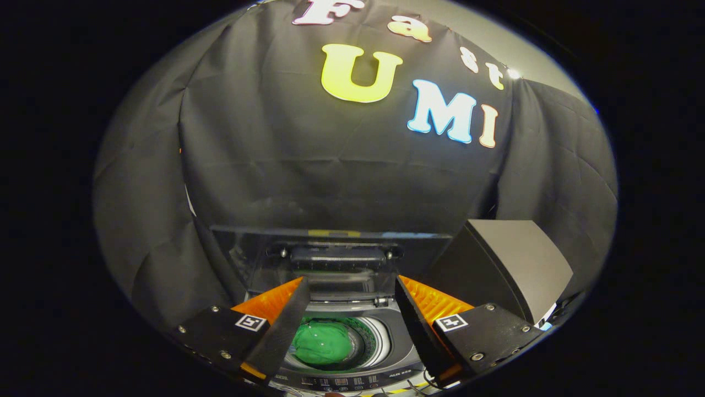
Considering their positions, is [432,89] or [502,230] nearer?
[502,230]

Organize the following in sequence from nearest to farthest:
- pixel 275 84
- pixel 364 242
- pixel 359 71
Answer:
1. pixel 364 242
2. pixel 275 84
3. pixel 359 71

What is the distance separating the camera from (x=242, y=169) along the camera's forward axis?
1.775ft

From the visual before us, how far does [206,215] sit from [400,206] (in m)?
0.883

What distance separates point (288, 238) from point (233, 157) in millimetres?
506

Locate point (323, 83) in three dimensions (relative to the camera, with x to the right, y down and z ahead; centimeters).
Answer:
(-12.3, -51.5, 50.6)

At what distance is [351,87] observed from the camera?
0.547 m

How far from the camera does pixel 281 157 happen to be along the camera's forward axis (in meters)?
0.599

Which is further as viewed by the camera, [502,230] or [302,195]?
[302,195]

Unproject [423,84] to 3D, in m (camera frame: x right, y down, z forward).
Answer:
(0.294, -0.614, 0.579)

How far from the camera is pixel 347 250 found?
0.797 feet

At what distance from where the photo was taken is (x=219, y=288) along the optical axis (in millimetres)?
537

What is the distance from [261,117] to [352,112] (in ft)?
1.115

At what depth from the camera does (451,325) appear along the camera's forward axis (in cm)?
6.1

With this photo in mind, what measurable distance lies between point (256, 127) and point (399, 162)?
1.963 ft

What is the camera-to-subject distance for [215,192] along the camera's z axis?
0.512 m

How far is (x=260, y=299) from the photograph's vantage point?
98mm
